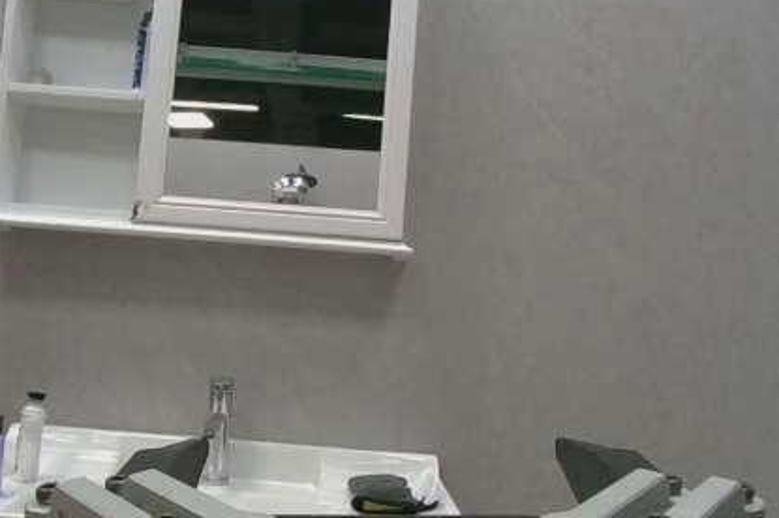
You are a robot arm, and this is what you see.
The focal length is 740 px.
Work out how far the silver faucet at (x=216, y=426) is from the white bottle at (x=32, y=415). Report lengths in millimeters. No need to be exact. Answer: 289 millimeters
